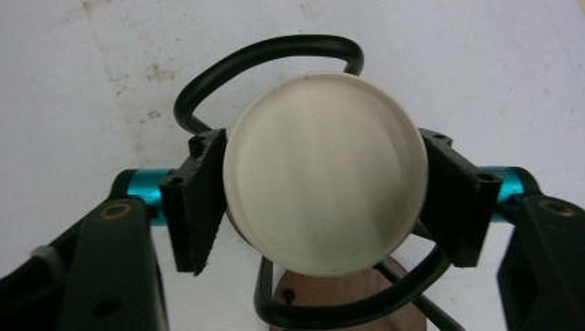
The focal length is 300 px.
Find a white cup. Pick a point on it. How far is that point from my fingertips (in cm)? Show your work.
Where the fingertips would meet: pixel (315, 182), depth: about 11.2 cm
White cup: pixel (326, 166), depth: about 8.4 cm
Ahead = object depth - fingertip depth = 8.4 - 11.2 = -2.8 cm
Right of the fingertips: about 0.1 cm
Down from the fingertips: about -0.6 cm
Straight-line distance = sqrt(ahead^2 + right^2 + down^2) = sqrt((-2.8)^2 + 0.1^2 + (-0.6)^2) = 2.9 cm
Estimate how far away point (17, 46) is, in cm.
21.7
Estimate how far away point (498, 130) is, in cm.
22.7
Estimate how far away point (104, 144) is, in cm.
21.5
